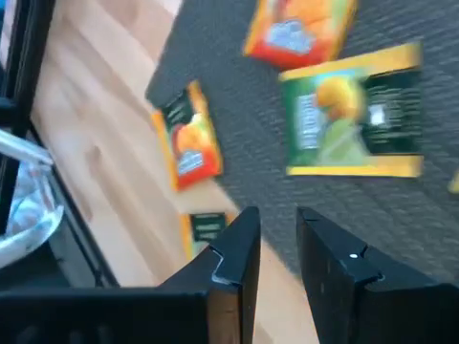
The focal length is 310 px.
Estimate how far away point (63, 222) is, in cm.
238.9
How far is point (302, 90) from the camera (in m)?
0.192
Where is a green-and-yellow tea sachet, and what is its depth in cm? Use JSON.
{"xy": [352, 96], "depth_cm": 17.4}
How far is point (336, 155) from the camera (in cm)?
18.2
